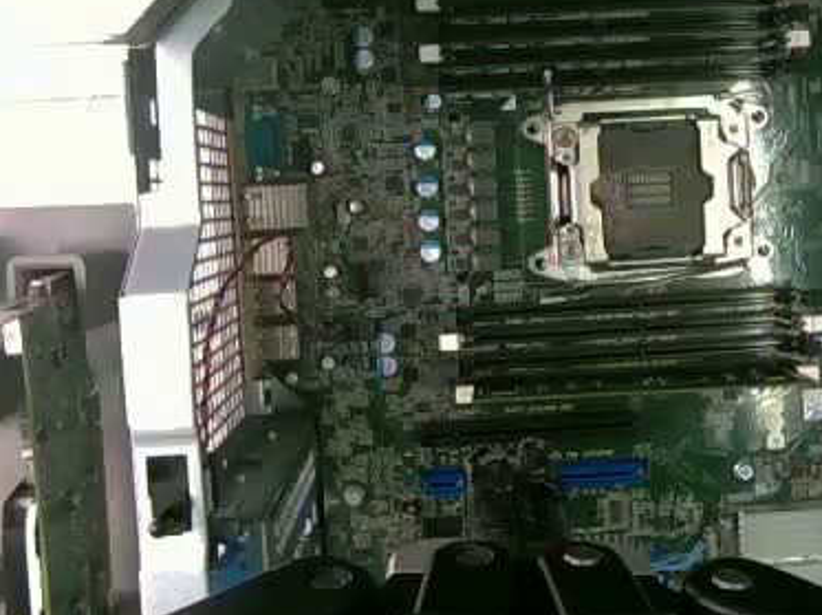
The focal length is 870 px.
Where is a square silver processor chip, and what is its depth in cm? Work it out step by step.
Pixel: (646, 175)
Opposite edges: (550, 193), (752, 181)
Apparent span = sqrt((752 - 550)^2 + (193 - 181)^2) = 202 px
Physical span: about 8.4 cm
Depth = focal length * physical span / apparent span = 870 * 8.4 / 202 = 36.2 cm
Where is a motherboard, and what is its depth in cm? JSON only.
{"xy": [609, 250], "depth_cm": 35.7}
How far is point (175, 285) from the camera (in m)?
0.207
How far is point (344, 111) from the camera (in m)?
0.354
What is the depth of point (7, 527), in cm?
29.3
